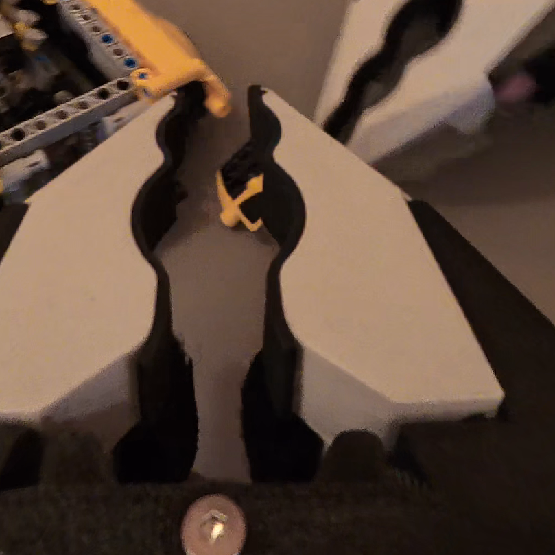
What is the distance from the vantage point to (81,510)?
56 mm

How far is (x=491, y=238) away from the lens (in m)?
0.245

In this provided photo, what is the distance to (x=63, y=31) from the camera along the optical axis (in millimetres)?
221

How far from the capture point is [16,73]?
0.646ft

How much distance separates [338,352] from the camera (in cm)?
7.5

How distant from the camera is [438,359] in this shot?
0.249 ft
